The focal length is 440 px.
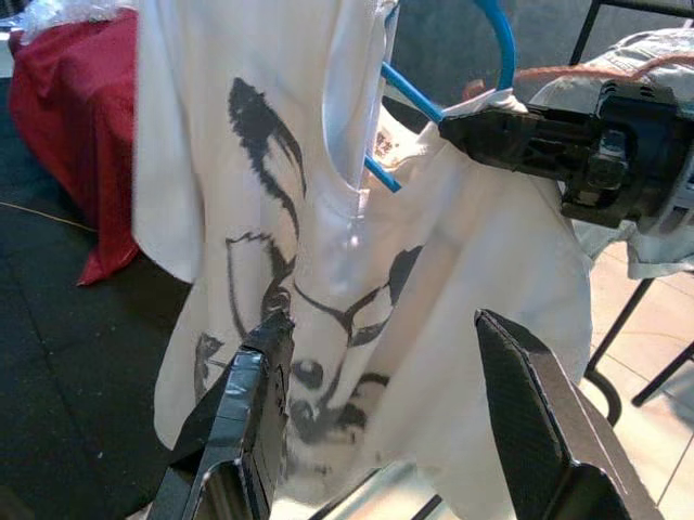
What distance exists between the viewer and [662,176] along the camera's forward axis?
0.204 metres

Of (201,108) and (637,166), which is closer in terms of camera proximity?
(637,166)

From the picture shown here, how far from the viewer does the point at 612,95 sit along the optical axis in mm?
204

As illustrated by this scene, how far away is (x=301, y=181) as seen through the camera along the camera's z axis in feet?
1.026

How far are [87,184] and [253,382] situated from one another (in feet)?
3.537

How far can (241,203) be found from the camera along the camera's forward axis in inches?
13.33

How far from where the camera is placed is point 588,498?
64 mm

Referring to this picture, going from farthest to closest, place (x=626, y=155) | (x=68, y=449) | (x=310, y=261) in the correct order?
(x=68, y=449), (x=310, y=261), (x=626, y=155)

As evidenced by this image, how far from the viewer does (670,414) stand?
958mm

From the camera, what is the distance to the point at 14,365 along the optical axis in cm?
86.9

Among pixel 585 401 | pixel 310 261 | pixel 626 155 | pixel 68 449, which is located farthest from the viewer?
pixel 68 449

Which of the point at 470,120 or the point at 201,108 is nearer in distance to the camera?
the point at 470,120

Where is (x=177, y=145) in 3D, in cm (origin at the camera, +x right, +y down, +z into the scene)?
(-13.8, -9.1, 35.0)

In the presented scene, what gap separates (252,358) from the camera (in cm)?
8.5

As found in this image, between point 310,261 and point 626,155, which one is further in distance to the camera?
point 310,261

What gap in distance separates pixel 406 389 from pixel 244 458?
312mm

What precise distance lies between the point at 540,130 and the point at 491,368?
6.51 inches

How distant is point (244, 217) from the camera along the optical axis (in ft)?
1.126

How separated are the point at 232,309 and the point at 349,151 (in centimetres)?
19.1

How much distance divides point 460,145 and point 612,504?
0.212 m

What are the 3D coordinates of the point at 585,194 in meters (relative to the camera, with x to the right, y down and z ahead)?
(0.120, -0.033, 0.226)

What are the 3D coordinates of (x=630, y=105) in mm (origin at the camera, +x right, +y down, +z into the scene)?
(127, -70, 200)

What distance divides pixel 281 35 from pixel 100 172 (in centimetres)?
79.5
